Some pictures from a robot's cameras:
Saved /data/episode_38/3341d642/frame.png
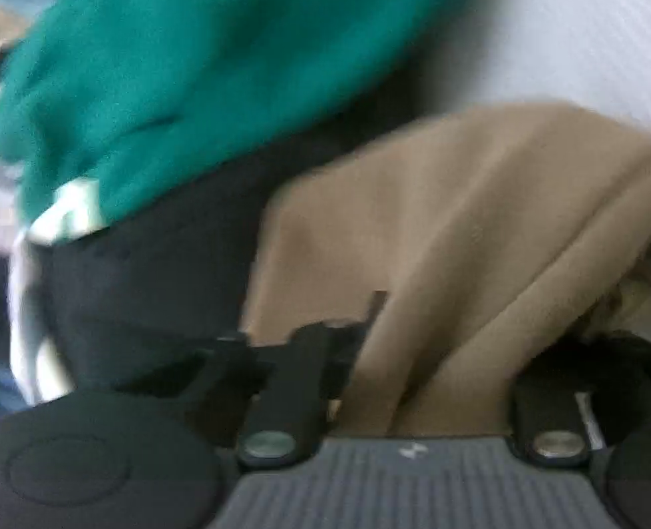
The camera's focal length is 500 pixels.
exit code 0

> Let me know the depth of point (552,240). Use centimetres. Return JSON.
{"answer_cm": 8.0}
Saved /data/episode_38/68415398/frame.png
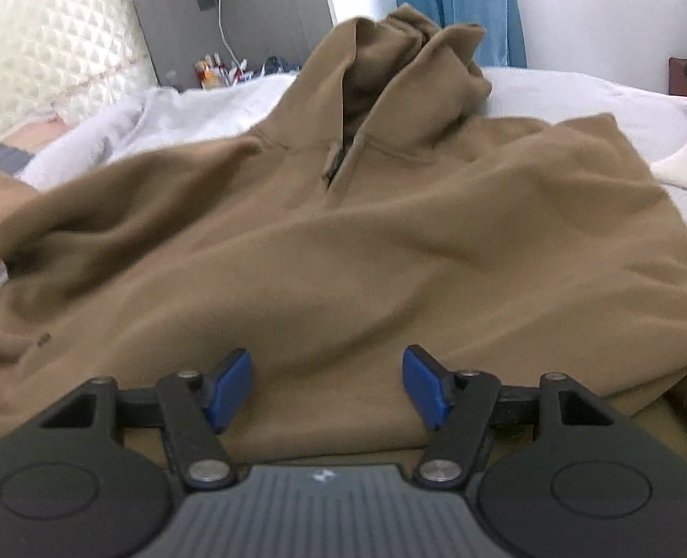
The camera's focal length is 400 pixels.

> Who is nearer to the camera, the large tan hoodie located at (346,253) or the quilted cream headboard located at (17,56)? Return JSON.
{"answer": "large tan hoodie"}
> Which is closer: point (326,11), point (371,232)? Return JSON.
{"answer": "point (371,232)"}
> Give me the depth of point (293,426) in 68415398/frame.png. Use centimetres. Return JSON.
{"answer_cm": 12.7}
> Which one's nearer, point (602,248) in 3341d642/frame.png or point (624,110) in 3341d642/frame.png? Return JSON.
{"answer": "point (602,248) in 3341d642/frame.png"}
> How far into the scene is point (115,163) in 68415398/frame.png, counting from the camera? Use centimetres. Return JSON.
{"answer_cm": 30.9}
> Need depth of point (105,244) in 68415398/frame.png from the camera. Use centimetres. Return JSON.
{"answer_cm": 29.8}
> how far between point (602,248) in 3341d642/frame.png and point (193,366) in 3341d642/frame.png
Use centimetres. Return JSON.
{"answer_cm": 7.4}
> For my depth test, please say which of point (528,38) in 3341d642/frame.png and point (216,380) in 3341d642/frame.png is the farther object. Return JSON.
{"answer": "point (528,38) in 3341d642/frame.png"}
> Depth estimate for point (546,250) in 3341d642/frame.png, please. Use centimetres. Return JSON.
{"answer_cm": 8.1}
